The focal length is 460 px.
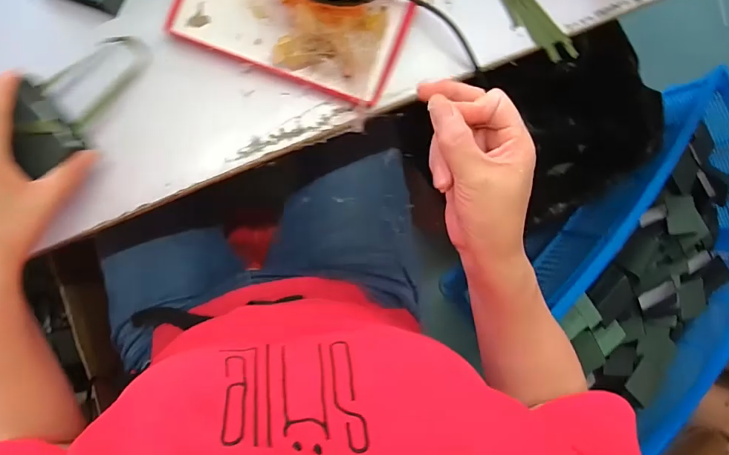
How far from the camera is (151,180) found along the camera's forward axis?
1.150 feet

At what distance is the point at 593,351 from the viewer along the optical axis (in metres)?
0.847

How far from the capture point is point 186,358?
0.279 metres

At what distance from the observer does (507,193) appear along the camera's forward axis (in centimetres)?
28.9

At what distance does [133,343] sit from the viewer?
0.466 meters

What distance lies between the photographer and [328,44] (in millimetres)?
339

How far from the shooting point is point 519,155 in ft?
0.946

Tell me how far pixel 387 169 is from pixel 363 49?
234 mm

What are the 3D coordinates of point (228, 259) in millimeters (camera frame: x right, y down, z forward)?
(-166, 41, 545)

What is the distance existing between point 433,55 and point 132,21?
289 mm

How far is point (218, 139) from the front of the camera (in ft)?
1.190

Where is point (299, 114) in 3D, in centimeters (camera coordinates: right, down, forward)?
(-5.4, -9.6, 37.7)

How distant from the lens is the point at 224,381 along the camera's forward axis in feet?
0.839

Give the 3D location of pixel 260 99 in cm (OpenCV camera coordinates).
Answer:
(-8.7, -10.9, 36.8)

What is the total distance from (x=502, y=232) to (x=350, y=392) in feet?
0.458

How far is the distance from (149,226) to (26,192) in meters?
0.267
